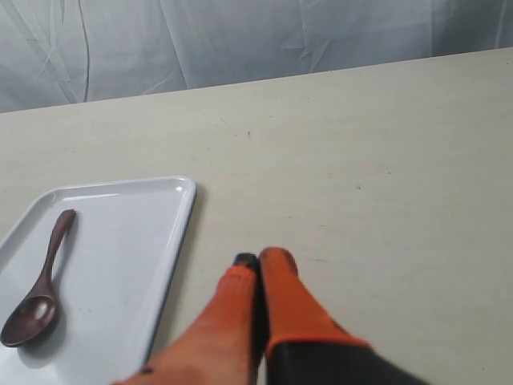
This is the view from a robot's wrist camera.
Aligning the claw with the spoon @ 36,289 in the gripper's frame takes 7 inches left and 5 inches down.
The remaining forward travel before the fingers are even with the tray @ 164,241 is 9 inches.
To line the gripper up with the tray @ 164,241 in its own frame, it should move 3 inches left and 4 inches down.
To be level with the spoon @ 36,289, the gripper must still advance 7 inches.
